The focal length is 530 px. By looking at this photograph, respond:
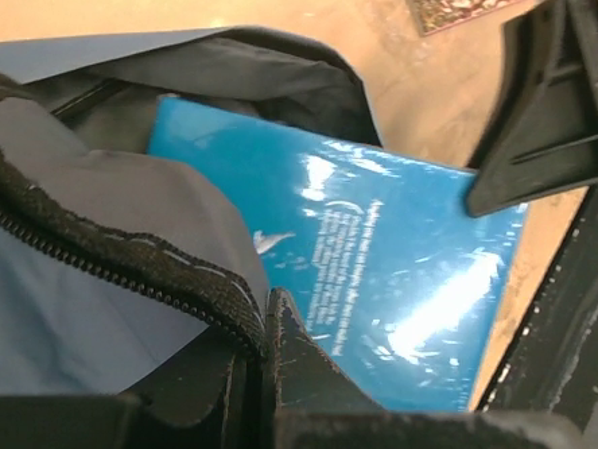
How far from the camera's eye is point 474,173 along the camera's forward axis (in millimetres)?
296

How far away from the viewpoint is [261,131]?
0.960 ft

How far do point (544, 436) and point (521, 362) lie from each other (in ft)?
1.64

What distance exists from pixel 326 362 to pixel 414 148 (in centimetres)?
38.2

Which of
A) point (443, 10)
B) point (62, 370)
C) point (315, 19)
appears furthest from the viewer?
point (443, 10)

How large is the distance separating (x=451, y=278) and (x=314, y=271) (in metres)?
0.08

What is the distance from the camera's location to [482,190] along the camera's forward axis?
11.43 inches

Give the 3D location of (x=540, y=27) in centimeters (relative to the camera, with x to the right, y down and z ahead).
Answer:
(13.0, -10.6, 27.9)

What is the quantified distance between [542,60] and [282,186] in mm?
155

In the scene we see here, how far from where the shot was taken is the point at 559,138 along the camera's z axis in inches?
11.20

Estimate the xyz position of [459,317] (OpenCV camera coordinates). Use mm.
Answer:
(91, 53, 300)

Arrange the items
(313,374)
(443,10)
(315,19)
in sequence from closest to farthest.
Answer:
(313,374) < (315,19) < (443,10)

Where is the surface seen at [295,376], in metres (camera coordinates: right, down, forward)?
(-0.001, 0.024, 0.083)

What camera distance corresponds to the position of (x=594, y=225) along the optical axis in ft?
1.72

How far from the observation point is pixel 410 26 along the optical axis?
45.6 cm

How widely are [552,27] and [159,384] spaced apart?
27.4cm

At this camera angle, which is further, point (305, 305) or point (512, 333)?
point (512, 333)

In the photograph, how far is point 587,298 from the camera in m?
0.52

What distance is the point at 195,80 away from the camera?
0.30m

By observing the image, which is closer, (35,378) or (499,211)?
(35,378)

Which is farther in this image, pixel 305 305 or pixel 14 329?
pixel 305 305

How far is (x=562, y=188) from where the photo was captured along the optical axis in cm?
28.3

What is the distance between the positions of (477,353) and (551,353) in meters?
0.24
